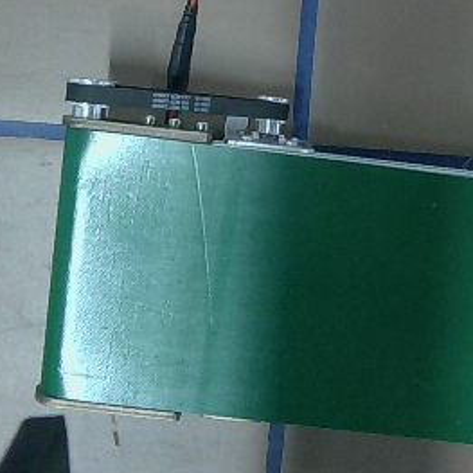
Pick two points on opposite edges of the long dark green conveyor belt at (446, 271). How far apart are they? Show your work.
Real span ~ 14.5 cm
Opposite edges: (430, 435), (457, 174)
Span in pixels = sqrt((457 - 430)**2 + (435 - 174)**2) = 262 px
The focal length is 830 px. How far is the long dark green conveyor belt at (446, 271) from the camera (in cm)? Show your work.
Depth = focal length * real span / span in pixels = 830 * 14.5 / 262 = 45.9 cm
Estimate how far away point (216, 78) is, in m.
0.516
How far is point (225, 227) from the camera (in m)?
0.449
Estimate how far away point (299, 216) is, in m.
0.449
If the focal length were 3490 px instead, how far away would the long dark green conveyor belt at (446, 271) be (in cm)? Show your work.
Depth = focal length * real span / span in pixels = 3490 * 14.5 / 262 = 193.1 cm
